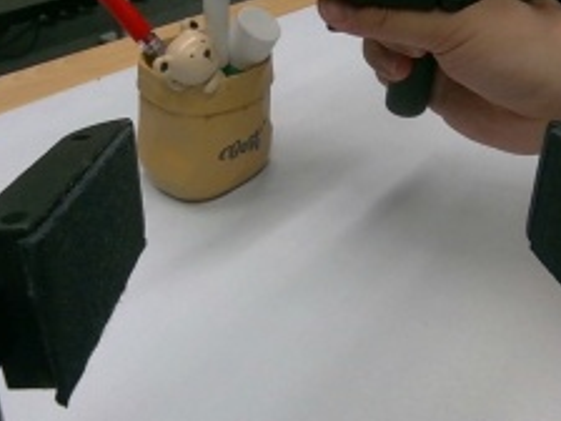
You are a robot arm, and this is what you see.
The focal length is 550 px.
Q1. Which one is more distant from the lens: point (196, 314) or point (369, 409)?
A1. point (196, 314)

Q2. If I'm looking through this camera, how far away is point (16, 61)? Use cm. Number only.
A2. 184.3

Q3. Guess how far point (103, 73) is from the lens. Use cm. Number only.
A3. 48.8

Q4. What depth does the camera see point (532, 309) at? Use cm. Number only.
A4. 26.9

Q5. Find out if point (356, 281) is farther than 10 centimetres from the camera
(yes/no)
A5. Yes.

